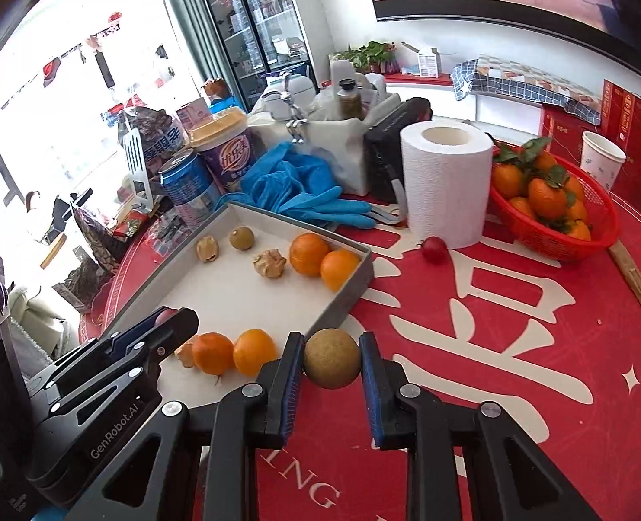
Depth to the brown longan @ x=331, y=359, please. In inches, please. ~3.9 in
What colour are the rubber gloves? The gloves are blue.
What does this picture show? A black robotic gripper holds a round brown fruit over a table with a red cover, near a shallow tray of fruit, a paper roll, blue gloves and a red basket of oranges.
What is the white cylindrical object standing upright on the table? It is a roll of paper towel.
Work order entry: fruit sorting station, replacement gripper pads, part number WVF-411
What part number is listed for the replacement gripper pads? The part number listed is WVF-411.
Compute the depth of the white paper roll @ x=446, y=188 in camera coordinates. In inches, please. ~7.2 in
What's the depth of point x=501, y=269 in this frame, in inches? ~7.7 in
